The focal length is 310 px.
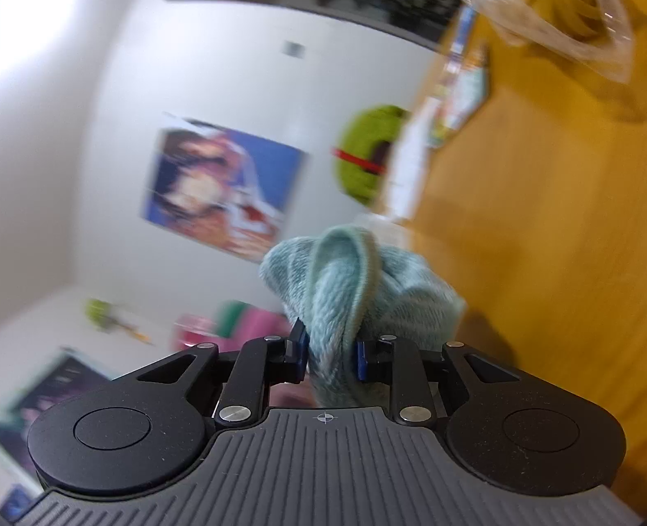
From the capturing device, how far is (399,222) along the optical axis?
0.477m

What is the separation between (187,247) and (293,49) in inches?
51.14

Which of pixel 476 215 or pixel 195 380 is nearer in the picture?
pixel 195 380

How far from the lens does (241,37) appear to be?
1.346m

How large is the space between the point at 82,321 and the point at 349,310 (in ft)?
7.444

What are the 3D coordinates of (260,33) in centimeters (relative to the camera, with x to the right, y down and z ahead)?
(-36.3, -128.6, 133.9)

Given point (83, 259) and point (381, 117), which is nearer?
point (381, 117)

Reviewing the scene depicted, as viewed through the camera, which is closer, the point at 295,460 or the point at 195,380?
the point at 295,460

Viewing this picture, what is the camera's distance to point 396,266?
0.138 metres

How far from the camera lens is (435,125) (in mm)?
397

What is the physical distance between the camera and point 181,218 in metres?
1.663

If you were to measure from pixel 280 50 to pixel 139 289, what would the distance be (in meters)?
1.741

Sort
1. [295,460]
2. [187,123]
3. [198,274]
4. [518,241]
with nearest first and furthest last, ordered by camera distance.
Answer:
[295,460] < [518,241] < [187,123] < [198,274]

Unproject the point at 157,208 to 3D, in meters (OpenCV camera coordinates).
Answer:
(-1.016, -0.325, 1.651)

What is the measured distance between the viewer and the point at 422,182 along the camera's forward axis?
1.348 ft

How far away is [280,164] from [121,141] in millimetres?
1090

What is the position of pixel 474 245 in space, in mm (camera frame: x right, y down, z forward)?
(118, -13, 219)

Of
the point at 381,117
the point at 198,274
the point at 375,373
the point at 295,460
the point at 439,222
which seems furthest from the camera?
the point at 198,274

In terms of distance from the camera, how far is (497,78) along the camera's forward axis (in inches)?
9.01

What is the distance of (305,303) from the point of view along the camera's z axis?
11.7 centimetres

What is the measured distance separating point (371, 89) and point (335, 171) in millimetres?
507

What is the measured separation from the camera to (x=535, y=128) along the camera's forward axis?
160 mm

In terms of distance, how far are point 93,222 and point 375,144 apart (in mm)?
1915
